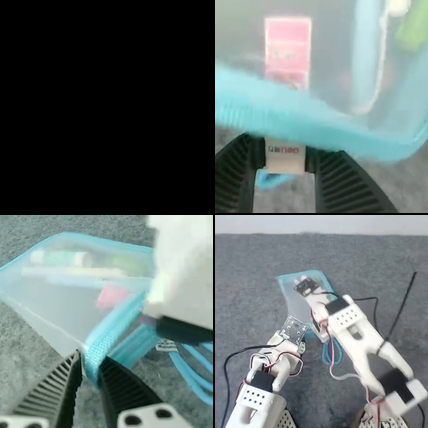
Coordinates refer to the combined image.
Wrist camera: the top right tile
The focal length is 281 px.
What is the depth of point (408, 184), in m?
0.198
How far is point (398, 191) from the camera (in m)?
0.199
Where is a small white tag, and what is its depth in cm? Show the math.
Position in the image: (284, 152)
Edge pixels: (266, 155), (305, 158)
Size in the image = √((305 - 266)² + (158 - 155)²) = 39 px
True size ≈ 1.7 cm
Distance from the camera = focal length · true size / size in the image = 281 · 1.7 / 39 = 12.2 cm
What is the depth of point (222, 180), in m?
0.094
